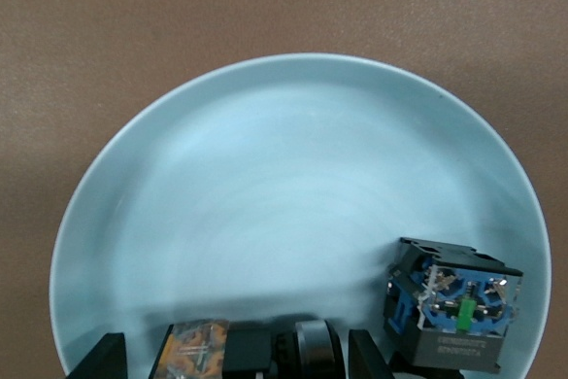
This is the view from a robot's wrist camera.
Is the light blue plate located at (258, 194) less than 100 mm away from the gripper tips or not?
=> yes
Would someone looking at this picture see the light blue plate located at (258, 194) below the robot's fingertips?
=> no
